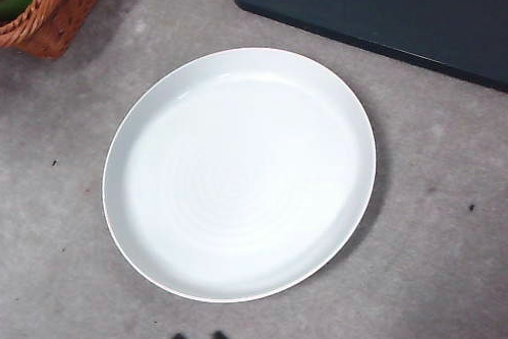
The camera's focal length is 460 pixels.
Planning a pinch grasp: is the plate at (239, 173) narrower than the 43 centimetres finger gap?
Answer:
yes
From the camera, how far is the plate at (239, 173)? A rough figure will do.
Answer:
0.32 metres
